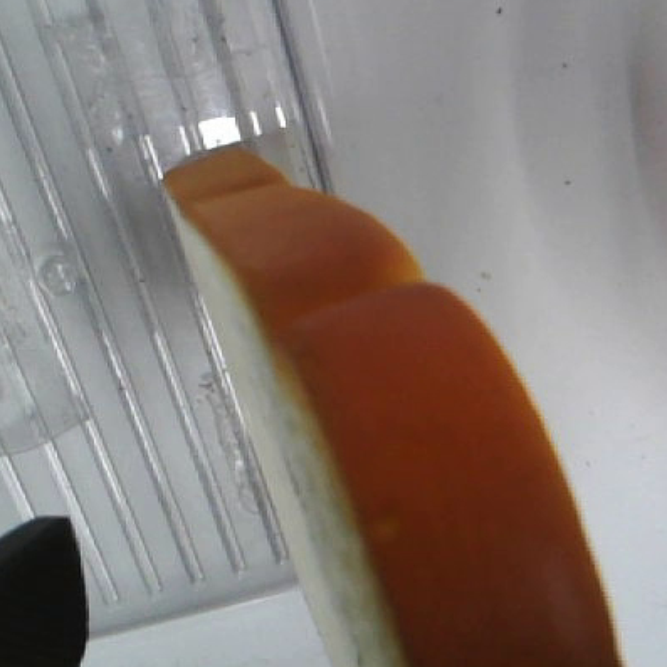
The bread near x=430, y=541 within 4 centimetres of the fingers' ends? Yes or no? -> No
